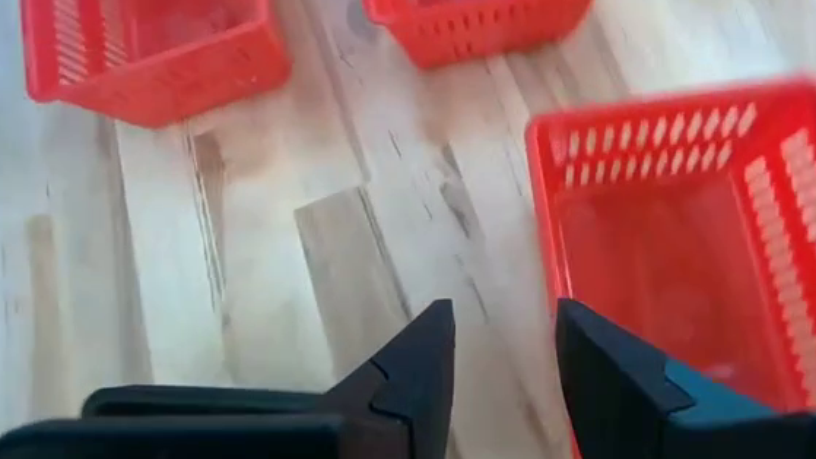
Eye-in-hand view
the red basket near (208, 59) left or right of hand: Left
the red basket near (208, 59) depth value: 225 mm
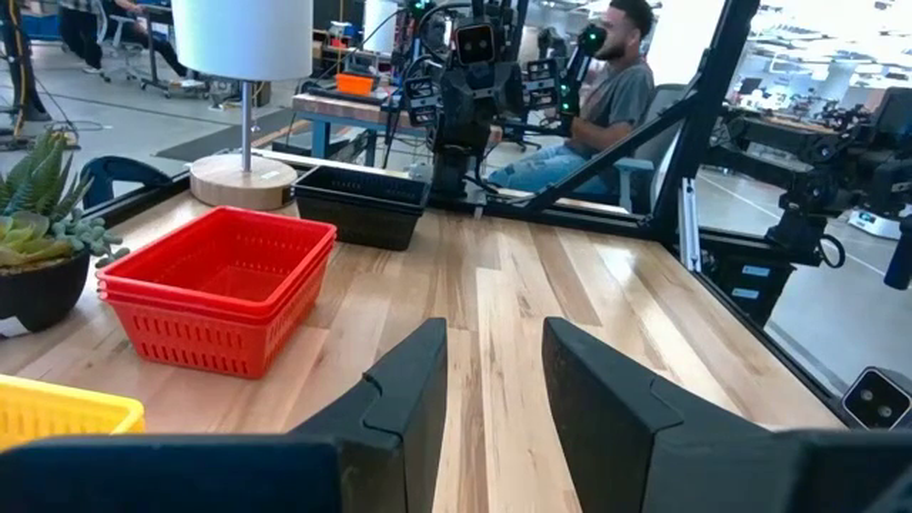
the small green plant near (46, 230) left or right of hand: Left
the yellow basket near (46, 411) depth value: 200 mm
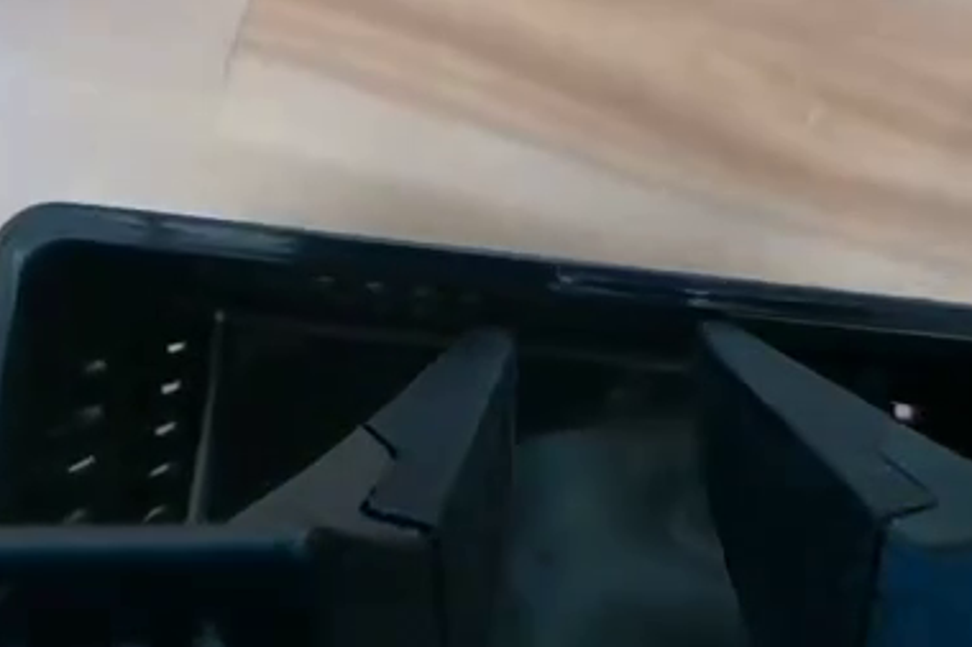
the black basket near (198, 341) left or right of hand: Left
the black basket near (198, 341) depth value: 152 mm
